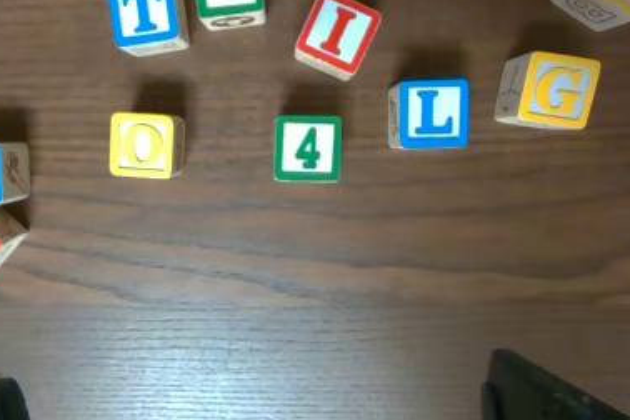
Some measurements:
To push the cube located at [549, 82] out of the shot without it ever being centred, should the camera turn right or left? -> Left.
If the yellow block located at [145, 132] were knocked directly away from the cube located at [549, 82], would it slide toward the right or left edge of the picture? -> Left.
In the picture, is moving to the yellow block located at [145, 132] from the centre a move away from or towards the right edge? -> Away from.
